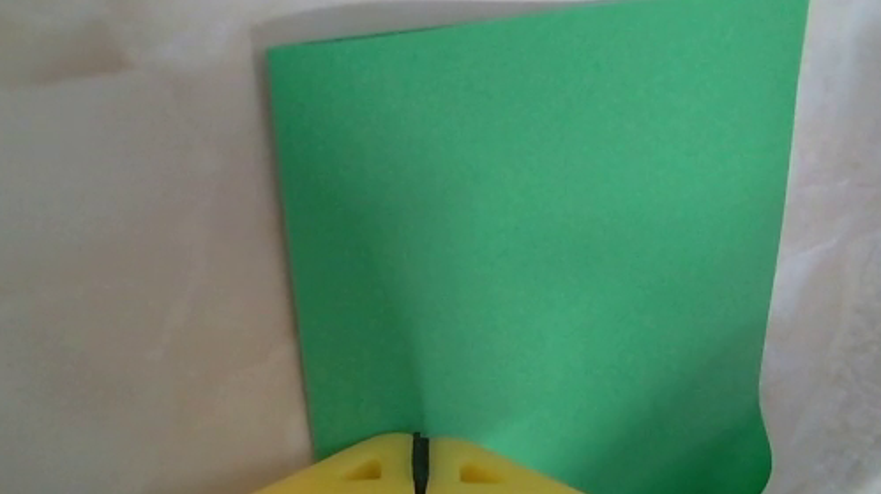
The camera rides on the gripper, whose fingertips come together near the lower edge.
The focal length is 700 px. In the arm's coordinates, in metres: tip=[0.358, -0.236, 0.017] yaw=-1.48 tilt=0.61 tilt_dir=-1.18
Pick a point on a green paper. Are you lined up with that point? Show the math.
Green paper: pixel (535, 202)
Where the gripper would land, going straight down: (411, 465)
Error right in the picture: about 0.018 m
Error up in the picture: about 0.035 m
Picture right, in the arm's axes = (cos(yaw), sin(yaw)) = (cos(-1.48), sin(-1.48)) = (0.091, -0.996)
Picture up, in the arm's axes = (-sin(yaw), cos(yaw)) = (0.996, 0.091)
Move = error right * picture right + error up * picture up = 0.018 * (0.091, -0.996) + 0.035 * (0.996, 0.091) = (0.036, -0.015) m
Goal = tip + move = (0.358, -0.236) + (0.036, -0.015) = (0.394, -0.251) m
Distance to move = sqrt(0.036^2 + (-0.015)^2) = 0.039 m
Lined up (within 0.02 m)? 0.039 >= 0.02, so no
